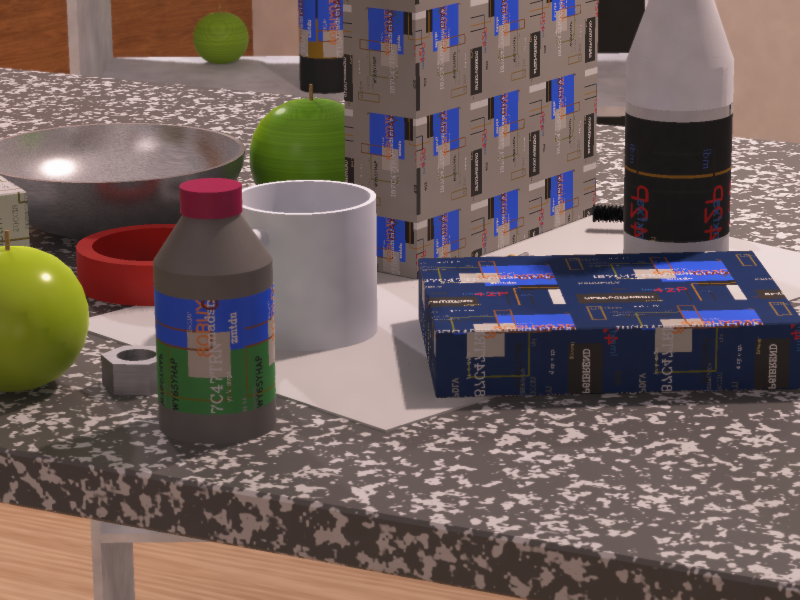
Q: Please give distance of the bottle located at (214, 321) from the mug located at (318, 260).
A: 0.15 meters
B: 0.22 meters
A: A: 0.15 meters
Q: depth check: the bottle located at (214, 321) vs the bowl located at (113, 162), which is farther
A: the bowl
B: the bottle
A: A: the bowl
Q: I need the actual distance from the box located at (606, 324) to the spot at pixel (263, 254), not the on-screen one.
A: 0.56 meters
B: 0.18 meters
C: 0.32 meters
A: B: 0.18 meters
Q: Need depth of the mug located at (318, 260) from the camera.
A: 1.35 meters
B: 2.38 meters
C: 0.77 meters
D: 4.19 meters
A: A: 1.35 meters
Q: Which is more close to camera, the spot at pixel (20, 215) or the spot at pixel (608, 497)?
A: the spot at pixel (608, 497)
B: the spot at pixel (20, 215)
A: A: the spot at pixel (608, 497)
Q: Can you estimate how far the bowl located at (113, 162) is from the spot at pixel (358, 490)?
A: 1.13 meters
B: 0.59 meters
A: B: 0.59 meters
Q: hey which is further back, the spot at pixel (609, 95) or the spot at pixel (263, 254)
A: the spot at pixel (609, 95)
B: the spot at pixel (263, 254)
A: A: the spot at pixel (609, 95)
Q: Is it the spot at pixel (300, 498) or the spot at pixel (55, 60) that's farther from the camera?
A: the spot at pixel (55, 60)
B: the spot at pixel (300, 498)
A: A: the spot at pixel (55, 60)
